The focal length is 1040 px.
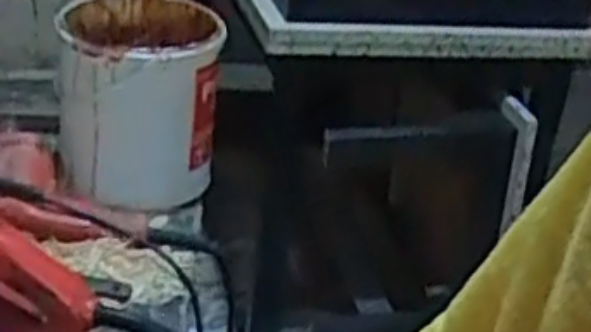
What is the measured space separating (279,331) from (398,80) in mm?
587

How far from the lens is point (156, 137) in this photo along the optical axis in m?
1.070

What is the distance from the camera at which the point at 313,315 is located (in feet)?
6.457

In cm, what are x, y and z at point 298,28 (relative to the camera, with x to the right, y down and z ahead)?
(0.4, -20.2, 152.8)

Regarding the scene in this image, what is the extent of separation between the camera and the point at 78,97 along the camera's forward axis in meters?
1.050

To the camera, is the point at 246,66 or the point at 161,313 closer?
the point at 161,313

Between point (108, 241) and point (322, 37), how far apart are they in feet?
2.101

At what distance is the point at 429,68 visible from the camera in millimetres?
1636

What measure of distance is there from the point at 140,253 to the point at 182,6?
31.5 cm

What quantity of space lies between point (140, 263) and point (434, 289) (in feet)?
3.562

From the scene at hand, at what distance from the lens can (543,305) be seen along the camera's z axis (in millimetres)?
378

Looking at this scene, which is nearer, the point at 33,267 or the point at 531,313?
the point at 531,313

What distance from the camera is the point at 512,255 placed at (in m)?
0.388

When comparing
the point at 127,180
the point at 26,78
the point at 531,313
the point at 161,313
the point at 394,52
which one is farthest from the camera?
the point at 26,78

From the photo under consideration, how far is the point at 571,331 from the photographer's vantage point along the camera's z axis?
1.175ft

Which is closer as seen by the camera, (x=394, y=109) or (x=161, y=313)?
(x=161, y=313)

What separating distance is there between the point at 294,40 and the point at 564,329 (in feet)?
3.949

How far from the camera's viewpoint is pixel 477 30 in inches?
64.74

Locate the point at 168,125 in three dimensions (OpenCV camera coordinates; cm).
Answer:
(-13.0, -4.2, 106.4)

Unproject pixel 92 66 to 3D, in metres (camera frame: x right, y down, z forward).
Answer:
(-0.202, -0.099, 1.034)

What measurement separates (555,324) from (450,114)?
1342 mm

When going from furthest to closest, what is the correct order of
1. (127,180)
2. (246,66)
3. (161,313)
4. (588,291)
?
1. (246,66)
2. (127,180)
3. (161,313)
4. (588,291)

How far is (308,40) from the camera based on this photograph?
5.080 feet
